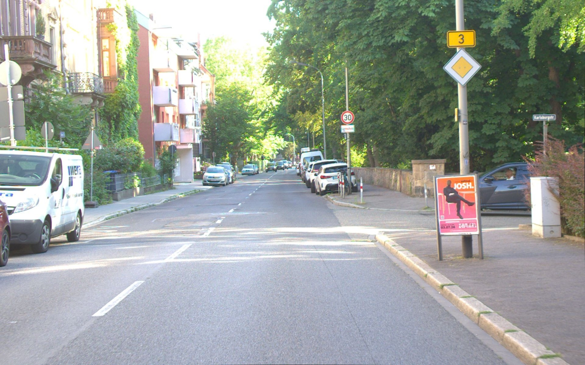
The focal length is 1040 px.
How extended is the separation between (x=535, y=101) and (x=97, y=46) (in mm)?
24885

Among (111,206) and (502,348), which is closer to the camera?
(502,348)

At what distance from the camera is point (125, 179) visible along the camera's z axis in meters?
48.2

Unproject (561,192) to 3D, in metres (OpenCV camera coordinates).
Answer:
(4.66, 0.24, 17.98)

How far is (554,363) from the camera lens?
774 cm

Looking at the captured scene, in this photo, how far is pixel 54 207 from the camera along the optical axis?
19.7 meters

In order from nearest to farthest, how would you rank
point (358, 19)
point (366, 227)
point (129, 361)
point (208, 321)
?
point (129, 361) → point (208, 321) → point (366, 227) → point (358, 19)

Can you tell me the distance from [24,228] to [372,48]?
22.4m

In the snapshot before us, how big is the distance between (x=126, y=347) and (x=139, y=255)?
945 centimetres

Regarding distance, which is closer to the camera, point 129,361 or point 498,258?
point 129,361

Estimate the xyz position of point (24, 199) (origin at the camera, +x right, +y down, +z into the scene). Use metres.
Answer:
(-4.92, 0.39, 19.29)

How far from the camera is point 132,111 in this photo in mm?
60368

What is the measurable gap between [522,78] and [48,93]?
62.7 feet

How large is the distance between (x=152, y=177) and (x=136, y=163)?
583 cm

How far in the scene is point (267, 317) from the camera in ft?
34.4

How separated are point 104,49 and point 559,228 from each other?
4192 centimetres

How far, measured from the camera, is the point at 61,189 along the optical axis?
20100 mm

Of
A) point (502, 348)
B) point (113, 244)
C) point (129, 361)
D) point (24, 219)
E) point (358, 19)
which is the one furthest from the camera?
point (358, 19)

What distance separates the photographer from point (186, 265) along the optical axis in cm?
1569

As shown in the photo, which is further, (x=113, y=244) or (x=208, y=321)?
(x=113, y=244)

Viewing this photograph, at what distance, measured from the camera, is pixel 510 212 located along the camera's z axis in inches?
1327

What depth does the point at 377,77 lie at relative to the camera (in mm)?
52515

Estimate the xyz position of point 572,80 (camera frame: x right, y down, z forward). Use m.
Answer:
(11.49, -3.98, 42.51)
